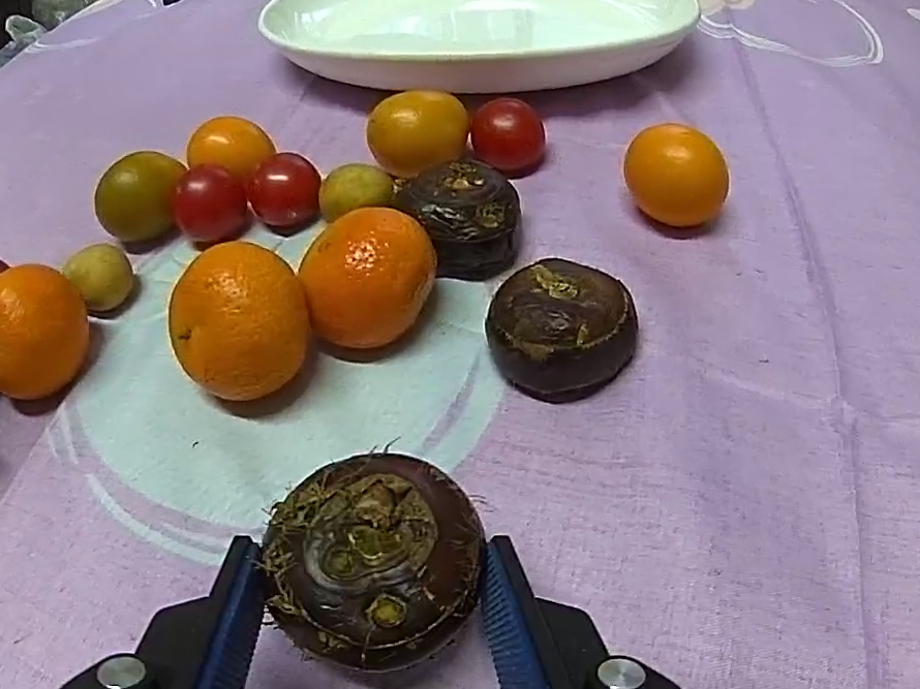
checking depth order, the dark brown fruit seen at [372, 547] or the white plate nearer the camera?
The dark brown fruit is the nearer one.

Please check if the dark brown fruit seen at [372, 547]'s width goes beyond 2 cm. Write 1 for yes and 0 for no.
1

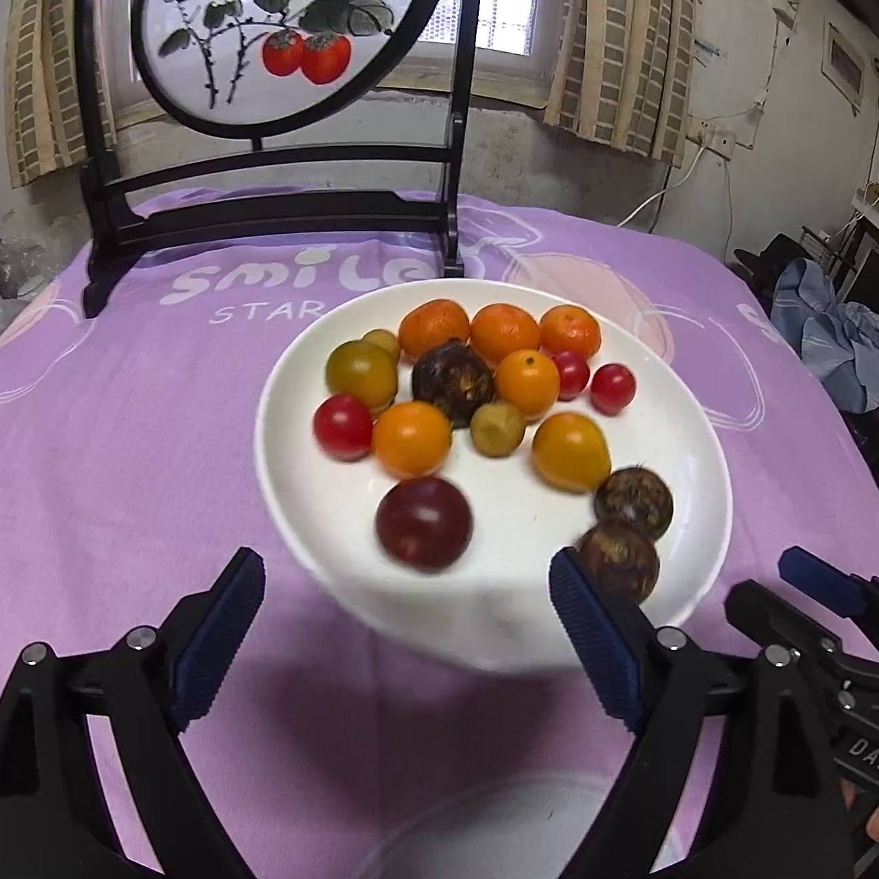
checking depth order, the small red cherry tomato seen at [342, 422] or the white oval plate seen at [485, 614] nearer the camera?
The white oval plate is the nearer one.

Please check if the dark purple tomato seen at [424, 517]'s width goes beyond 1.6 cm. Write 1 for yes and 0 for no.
1

